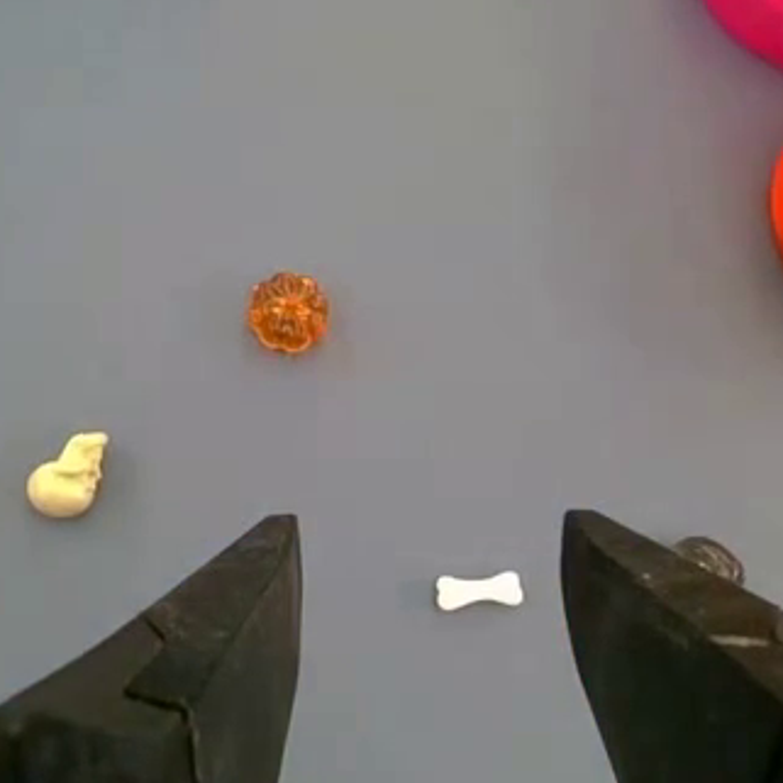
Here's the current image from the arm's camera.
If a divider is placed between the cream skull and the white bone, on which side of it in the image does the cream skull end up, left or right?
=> Left.
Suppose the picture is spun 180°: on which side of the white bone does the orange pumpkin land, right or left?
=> Right.
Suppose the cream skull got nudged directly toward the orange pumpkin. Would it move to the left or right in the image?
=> Right.
